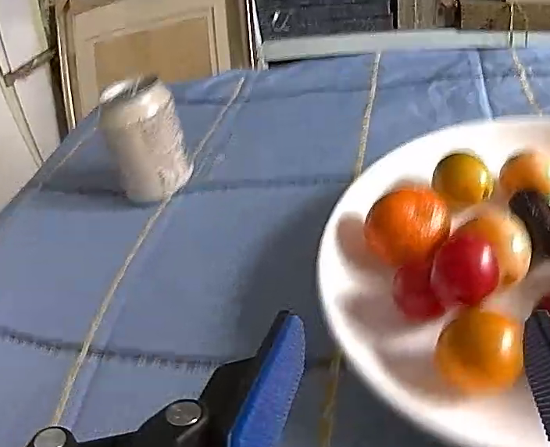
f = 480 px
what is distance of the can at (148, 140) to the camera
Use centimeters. It's 36.1 cm away.
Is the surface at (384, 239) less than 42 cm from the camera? Yes
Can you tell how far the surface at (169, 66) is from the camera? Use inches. It's roughly 50.4 in from the lens.
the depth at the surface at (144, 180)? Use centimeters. It's about 38.0 cm away.
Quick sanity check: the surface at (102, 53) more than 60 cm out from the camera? Yes
